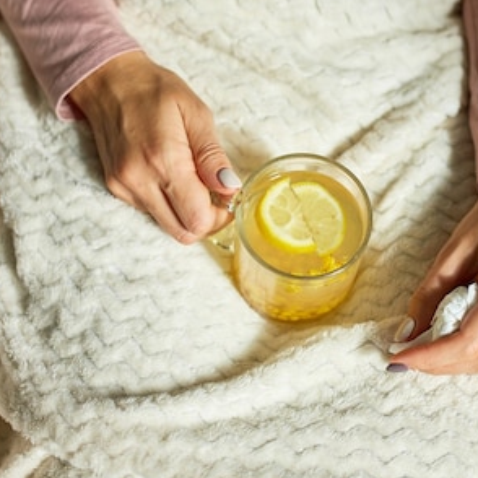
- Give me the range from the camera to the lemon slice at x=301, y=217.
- around 0.847 m
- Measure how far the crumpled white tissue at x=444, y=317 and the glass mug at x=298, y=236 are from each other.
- around 0.098 m
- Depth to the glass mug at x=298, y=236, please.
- around 0.839 m
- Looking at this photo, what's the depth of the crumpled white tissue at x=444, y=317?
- around 0.824 m
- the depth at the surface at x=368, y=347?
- around 0.843 m
